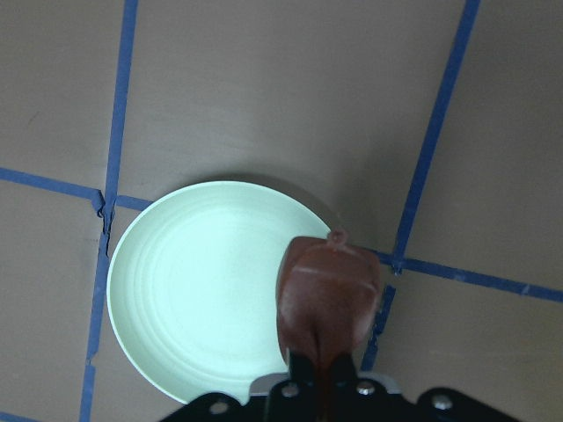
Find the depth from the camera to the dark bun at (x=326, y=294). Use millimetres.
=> 152 mm.
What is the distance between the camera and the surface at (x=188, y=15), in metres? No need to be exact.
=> 0.30 m.
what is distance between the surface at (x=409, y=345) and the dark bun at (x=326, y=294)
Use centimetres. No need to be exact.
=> 23 cm.
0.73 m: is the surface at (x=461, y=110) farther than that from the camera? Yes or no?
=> No.
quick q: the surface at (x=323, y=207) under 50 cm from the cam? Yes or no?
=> Yes.
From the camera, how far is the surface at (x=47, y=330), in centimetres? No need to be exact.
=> 36 cm.
